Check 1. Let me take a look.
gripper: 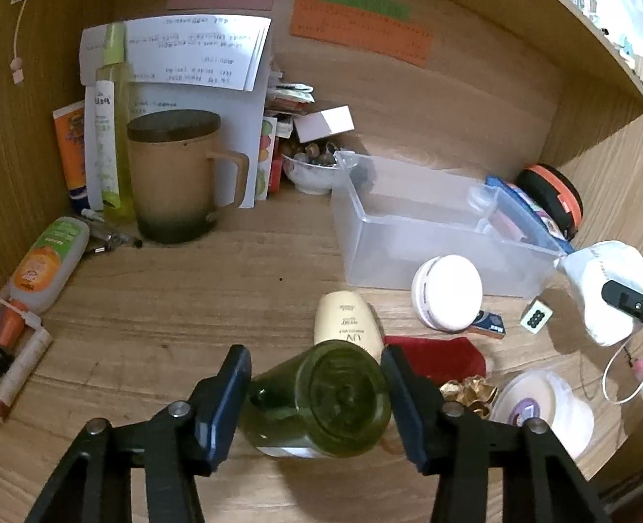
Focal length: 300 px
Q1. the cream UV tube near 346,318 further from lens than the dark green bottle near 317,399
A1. yes

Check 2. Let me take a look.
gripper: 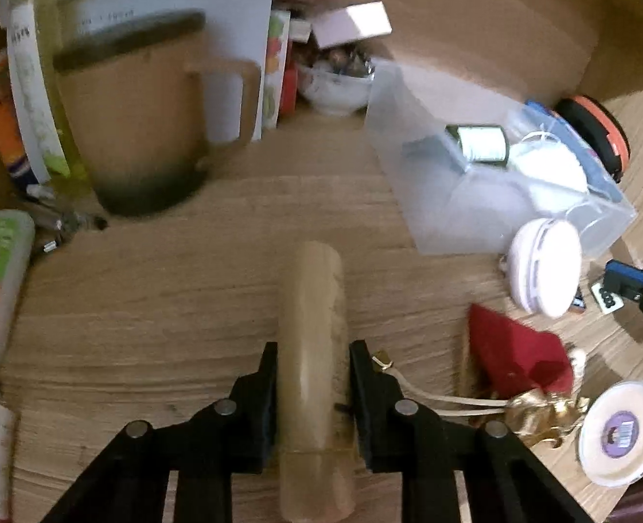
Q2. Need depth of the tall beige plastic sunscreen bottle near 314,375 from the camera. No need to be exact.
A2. about 9cm

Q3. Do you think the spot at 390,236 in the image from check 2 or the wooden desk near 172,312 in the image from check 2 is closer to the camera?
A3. the wooden desk near 172,312 in the image from check 2

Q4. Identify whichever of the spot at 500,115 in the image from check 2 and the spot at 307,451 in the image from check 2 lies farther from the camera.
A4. the spot at 500,115 in the image from check 2

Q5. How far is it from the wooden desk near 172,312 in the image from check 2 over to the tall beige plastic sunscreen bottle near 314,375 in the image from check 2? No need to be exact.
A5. about 9cm

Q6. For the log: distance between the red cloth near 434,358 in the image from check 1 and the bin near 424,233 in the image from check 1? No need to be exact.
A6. about 10cm

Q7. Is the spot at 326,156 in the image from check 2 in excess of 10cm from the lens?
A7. yes

